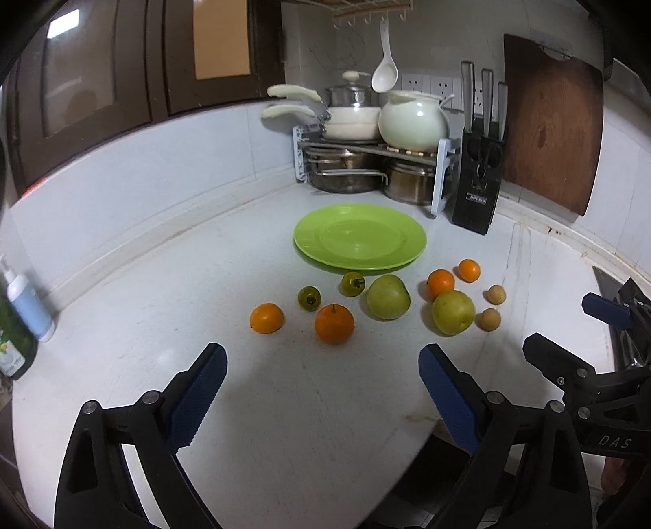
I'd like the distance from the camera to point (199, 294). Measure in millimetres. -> Looking through the camera, point (199, 294) is about 326 mm away.
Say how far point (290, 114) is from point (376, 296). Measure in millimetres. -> The 3D distance between point (290, 114) and point (376, 296) comes to 575 mm.
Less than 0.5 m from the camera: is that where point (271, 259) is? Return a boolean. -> True
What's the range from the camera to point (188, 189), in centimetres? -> From the viewpoint of this photo, point (188, 189) is 47.5 cm away.
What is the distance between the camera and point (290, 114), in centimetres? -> The distance from the camera to point (290, 114) is 57.3 cm.
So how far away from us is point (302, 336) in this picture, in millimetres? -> From the viewpoint of this photo, point (302, 336) is 268 mm away.
